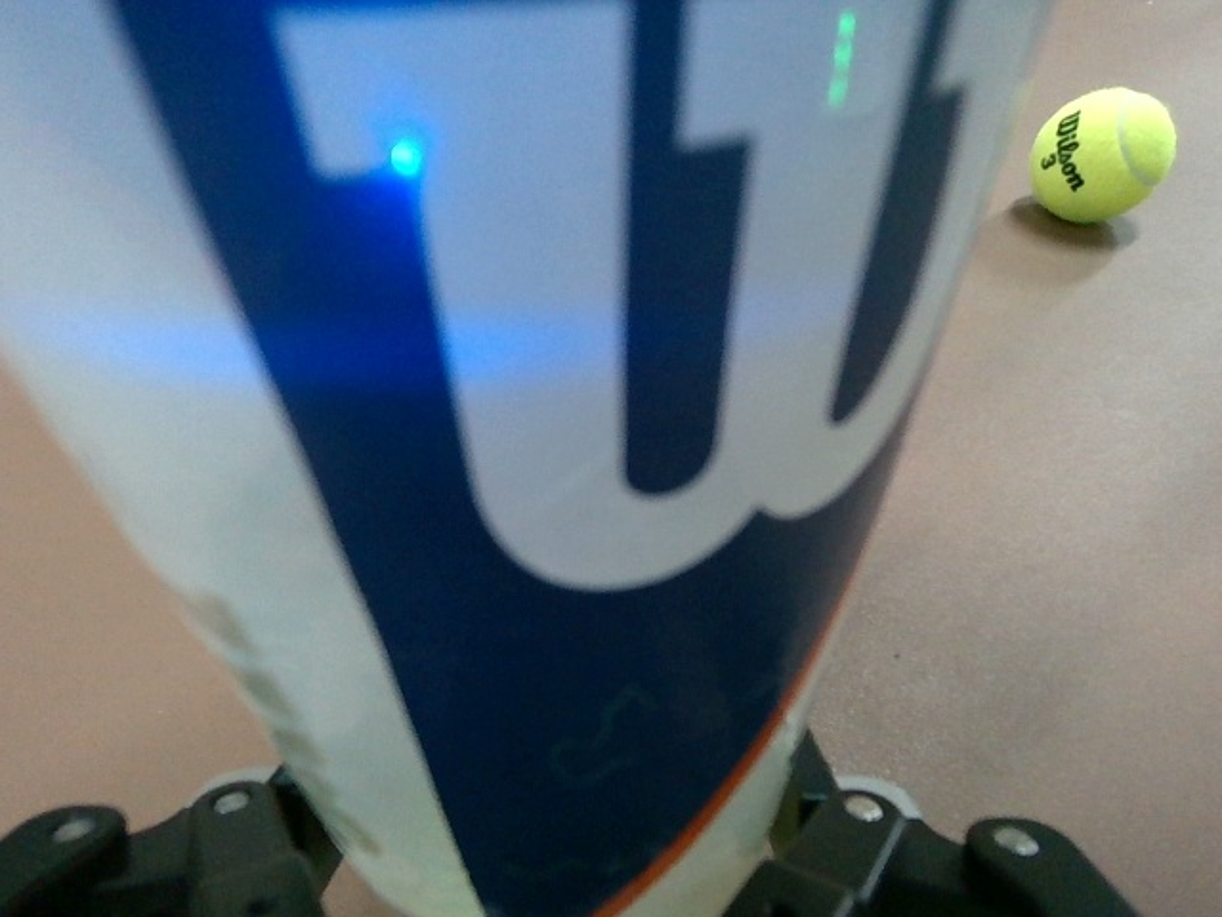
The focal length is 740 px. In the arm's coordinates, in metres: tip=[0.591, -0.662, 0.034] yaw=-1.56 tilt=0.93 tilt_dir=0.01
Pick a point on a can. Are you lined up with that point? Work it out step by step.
Can: pixel (575, 383)
Going straight down, the gripper lands at: (578, 821)
Gap right in the picture: about 0.007 m
Gap up in the picture: about -0.017 m, ignoring height (the point only appears above the landing spot because of the viewpoint)
Picture right, in the arm's axes = (cos(yaw), sin(yaw)) = (cos(-1.56), sin(-1.56)) = (0.011, -1.000)
Picture up, in the arm's axes = (-sin(yaw), cos(yaw)) = (1.000, 0.011)
Move = gap right * picture right + gap up * picture up = 0.007 * (0.011, -1.000) + (-0.017) * (1.000, 0.011) = (-0.017, -0.007) m
Goal = tip + move = (0.591, -0.662) + (-0.017, -0.007) = (0.574, -0.669) m
Length of the move = sqrt((-0.017)^2 + (-0.007)^2) = 0.018 m
Lined up (within 0.02 m)? 0.018 < 0.02, so yes
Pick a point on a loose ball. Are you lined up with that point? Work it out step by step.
Loose ball: pixel (1102, 155)
Going straight down, the gripper lands at: (578, 821)
Gap right in the picture: about 0.281 m
Gap up in the picture: about 0.333 m
Picture right, in the arm's axes = (cos(yaw), sin(yaw)) = (cos(-1.56), sin(-1.56)) = (0.011, -1.000)
Picture up, in the arm's axes = (-sin(yaw), cos(yaw)) = (1.000, 0.011)
Move = gap right * picture right + gap up * picture up = 0.281 * (0.011, -1.000) + 0.333 * (1.000, 0.011) = (0.336, -0.277) m
Goal = tip + move = (0.591, -0.662) + (0.336, -0.277) = (0.927, -0.939) m
Length of the move = sqrt(0.336^2 + (-0.277)^2) = 0.435 m
Lined up (within 0.02 m)? 0.435 >= 0.02, so no
